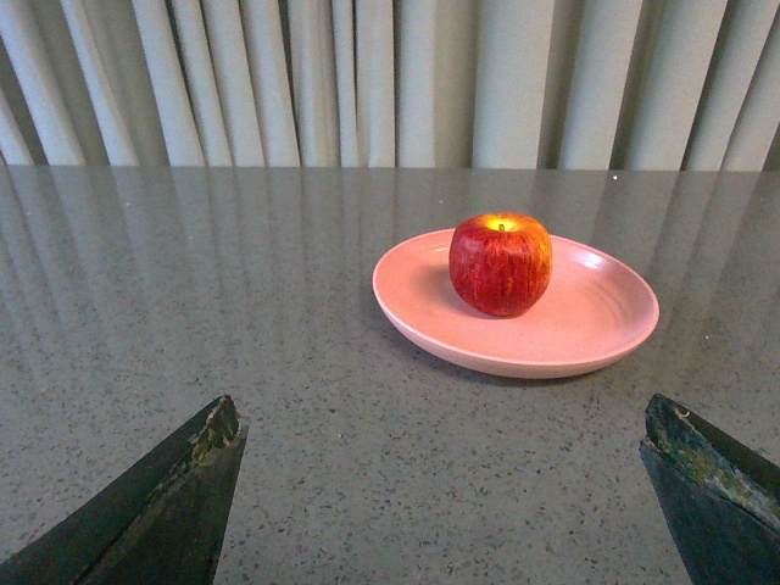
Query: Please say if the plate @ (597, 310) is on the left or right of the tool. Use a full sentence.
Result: In this image, the plate @ (597, 310) sits on the gripper's right.
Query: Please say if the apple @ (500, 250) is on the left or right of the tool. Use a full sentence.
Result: In this image, the apple @ (500, 250) sits on the gripper's right.
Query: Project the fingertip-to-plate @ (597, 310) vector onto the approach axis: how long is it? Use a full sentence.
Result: The fingertips would draw level with the plate @ (597, 310) after a forward move of 0.224m.
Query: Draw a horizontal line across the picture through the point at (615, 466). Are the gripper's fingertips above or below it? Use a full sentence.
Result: The gripper's fingertips appear above the point at (615, 466) in the picture.
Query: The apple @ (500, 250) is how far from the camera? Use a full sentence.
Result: The camera's distance to the apple @ (500, 250) comes out to 0.309m.
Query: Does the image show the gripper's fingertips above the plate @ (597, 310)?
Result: No.
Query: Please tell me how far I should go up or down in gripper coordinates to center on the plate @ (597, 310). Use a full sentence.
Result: The up/down move of the end effector in its own frame that lines it up with the plate @ (597, 310) is 0.114m down.
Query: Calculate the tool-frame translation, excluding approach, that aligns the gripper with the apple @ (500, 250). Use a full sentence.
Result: The sideways and vertical offset from the gripper's axis to the apple @ (500, 250) is 0.062m right and 0.058m down.
